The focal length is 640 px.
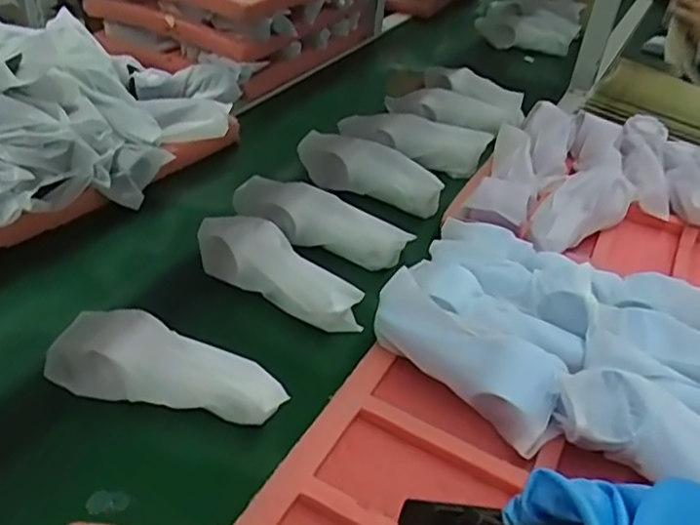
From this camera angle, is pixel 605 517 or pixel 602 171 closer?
pixel 605 517

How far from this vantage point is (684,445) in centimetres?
46.4

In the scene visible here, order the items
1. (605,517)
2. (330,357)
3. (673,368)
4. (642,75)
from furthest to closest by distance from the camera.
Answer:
1. (642,75)
2. (330,357)
3. (673,368)
4. (605,517)

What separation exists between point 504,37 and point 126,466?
1116 mm

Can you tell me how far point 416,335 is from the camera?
1.737 feet

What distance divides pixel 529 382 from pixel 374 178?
0.365m

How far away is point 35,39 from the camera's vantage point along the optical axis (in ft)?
2.098

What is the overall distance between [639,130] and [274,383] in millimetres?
663

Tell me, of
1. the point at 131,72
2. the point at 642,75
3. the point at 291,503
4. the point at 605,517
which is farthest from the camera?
the point at 642,75

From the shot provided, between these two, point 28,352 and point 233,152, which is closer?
point 28,352

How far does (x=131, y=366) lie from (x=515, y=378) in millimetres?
298

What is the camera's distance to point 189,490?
20.64 inches

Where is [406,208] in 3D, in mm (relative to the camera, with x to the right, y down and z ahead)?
(69, -66, 783)

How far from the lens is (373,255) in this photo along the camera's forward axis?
2.273ft

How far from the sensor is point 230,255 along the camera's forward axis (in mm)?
626

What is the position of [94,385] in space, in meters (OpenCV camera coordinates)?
(-0.205, 0.099, 0.513)

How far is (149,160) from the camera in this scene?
73.0 centimetres

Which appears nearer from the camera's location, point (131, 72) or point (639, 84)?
point (131, 72)

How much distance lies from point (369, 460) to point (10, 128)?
0.468m

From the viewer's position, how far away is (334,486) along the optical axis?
1.484ft

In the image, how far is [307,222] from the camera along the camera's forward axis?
0.692m

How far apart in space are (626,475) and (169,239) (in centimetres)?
56.8

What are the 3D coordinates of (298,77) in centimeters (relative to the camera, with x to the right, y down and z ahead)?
(-8.5, -30.6, 106.1)
